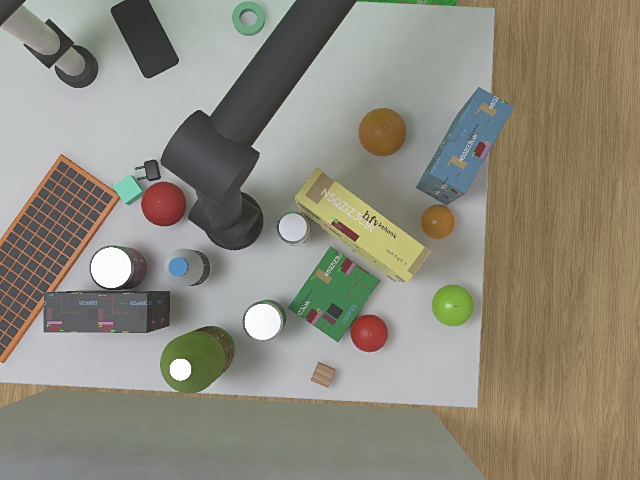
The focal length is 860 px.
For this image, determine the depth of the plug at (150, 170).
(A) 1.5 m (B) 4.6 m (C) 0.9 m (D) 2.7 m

A

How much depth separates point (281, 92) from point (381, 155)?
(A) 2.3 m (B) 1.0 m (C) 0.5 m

C

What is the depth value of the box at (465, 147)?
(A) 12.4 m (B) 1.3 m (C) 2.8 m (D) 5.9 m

B

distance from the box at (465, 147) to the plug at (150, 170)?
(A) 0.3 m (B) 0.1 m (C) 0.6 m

C

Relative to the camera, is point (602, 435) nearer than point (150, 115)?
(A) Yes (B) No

B

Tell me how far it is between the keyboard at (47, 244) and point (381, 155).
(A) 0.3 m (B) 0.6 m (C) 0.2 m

B

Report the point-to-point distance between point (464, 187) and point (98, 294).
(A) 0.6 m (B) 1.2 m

A

